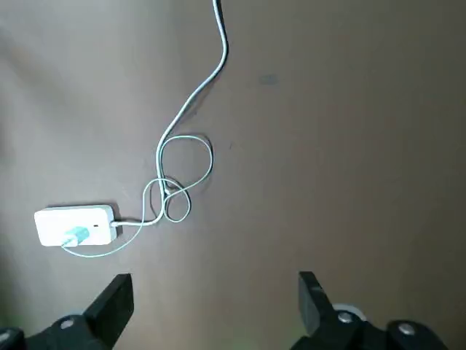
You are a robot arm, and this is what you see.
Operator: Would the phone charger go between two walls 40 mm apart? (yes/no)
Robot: No
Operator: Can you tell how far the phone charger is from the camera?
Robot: About 648 mm.
